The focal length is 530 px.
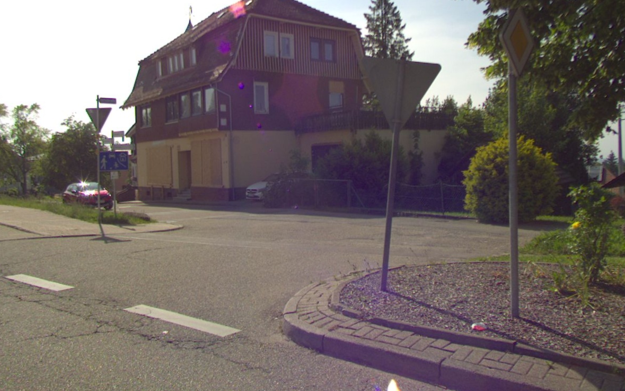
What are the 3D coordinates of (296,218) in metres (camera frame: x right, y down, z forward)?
(-0.63, 0.83, 19.60)

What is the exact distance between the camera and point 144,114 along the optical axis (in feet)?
125

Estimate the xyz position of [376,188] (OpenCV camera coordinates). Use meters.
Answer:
(3.01, -0.37, 25.40)

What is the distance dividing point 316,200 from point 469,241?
10.5 metres

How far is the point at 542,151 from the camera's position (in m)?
15.3

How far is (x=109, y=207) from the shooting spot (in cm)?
2821

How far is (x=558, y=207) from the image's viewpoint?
14.6 metres

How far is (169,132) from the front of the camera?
3491 cm

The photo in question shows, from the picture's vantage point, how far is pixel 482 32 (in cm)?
504

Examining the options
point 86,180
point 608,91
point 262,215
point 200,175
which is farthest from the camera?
point 86,180

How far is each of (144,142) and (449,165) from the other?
21.6m

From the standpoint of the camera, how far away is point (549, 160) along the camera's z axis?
14666mm

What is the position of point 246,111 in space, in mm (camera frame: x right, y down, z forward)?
(-3805, -4705, 29893)

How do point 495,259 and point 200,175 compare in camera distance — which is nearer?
point 495,259

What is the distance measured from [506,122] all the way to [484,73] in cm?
3390

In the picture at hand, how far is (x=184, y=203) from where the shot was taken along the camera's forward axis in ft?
108

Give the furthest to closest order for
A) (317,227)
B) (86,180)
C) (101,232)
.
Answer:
(86,180)
(317,227)
(101,232)

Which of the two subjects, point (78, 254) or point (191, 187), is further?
point (191, 187)

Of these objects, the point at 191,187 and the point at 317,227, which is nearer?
the point at 317,227

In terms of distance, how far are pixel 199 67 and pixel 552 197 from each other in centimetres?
2301

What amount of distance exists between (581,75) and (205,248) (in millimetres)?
8139

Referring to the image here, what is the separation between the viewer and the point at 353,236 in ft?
43.9

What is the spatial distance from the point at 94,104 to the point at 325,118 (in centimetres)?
1649
